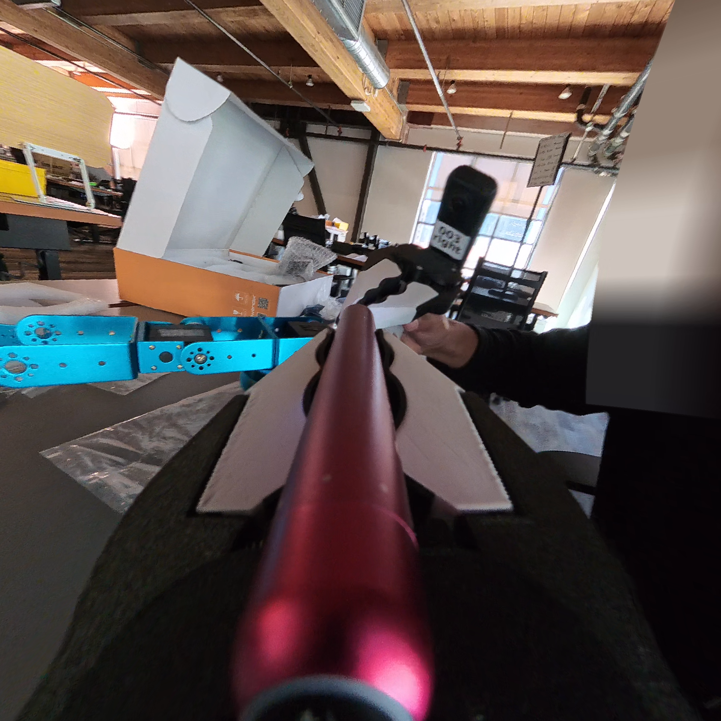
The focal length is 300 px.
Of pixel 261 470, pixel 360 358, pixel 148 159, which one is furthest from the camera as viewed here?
pixel 148 159

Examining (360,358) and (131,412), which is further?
(131,412)

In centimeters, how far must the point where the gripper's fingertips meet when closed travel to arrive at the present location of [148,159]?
50.1

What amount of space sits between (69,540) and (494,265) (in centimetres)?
222.5

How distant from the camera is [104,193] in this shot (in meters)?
4.330

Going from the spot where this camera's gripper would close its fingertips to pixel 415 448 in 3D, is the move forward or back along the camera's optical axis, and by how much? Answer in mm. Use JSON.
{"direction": "back", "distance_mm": 77}

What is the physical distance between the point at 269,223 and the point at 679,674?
3.018ft

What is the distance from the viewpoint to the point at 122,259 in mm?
493

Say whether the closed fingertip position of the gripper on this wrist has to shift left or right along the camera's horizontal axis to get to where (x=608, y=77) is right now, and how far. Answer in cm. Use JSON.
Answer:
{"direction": "right", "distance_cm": 271.8}

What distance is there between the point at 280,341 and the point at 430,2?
14.401 feet

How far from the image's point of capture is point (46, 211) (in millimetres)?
922

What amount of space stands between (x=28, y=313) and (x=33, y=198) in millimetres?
1191

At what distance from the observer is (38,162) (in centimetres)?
423.8

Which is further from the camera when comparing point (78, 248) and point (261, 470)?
point (78, 248)

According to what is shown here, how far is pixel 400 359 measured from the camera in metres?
0.109

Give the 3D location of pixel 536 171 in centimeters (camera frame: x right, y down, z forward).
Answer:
(131.4, -141.5, 226.4)

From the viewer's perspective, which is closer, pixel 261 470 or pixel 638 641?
pixel 638 641

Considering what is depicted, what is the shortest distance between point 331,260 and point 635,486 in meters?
0.652

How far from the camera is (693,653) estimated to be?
0.230 m

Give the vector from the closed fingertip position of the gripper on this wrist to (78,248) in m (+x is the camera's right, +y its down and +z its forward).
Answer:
(-3.377, -1.332, 3.467)

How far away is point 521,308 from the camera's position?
2.060 meters

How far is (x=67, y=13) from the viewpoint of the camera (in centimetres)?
452.1

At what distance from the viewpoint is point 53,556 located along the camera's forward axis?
15.8 cm

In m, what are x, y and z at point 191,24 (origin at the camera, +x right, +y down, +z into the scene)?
(-2.522, -5.024, 4.519)

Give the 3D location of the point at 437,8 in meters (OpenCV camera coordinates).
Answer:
(0.756, -3.450, 2.964)

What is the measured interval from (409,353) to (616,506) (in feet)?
1.142

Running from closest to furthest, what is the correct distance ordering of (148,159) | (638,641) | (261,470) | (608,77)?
(638,641), (261,470), (148,159), (608,77)
